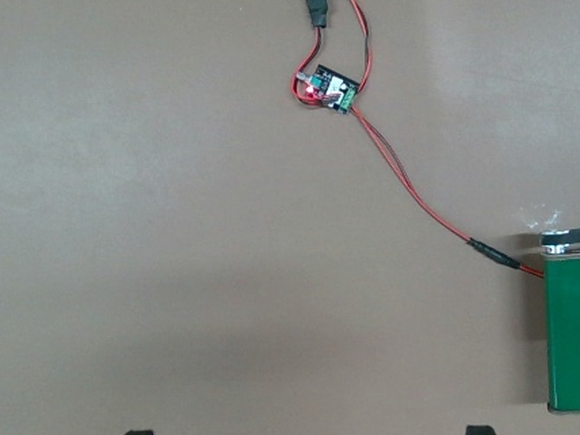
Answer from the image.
Along the viewing direction, how far away is the small circuit board near <328, 88>?
A. 2.473 m
B. 0.551 m
C. 1.167 m
D. 5.238 m
B
what is distance of the surface at <380, 80> to the camera
A. 1.159 m
B. 0.551 m
B
what depth is the surface at <161, 248> at
A. 0.618 m
B. 1.151 m
A
distance from camera to the surface at <296, 279>?
A. 0.589 m
B. 0.394 m
C. 0.264 m
D. 0.880 m
A
Any idea how far the surface at <296, 279> is from the small circuit board near <328, 88>?
A. 0.210 m
B. 0.091 m
C. 0.138 m
D. 0.319 m
A
What's the distance to the surface at <271, 91> from the camera position?
A. 0.576 m
B. 1.239 m
A
The surface at <454, 209> — depth?
A. 0.280 m
B. 0.546 m
B
Estimate, in the real 3D scene, the distance from the surface at <271, 91> to the surface at <145, 109>.
A. 0.304 m
B. 0.144 m
C. 0.641 m
B
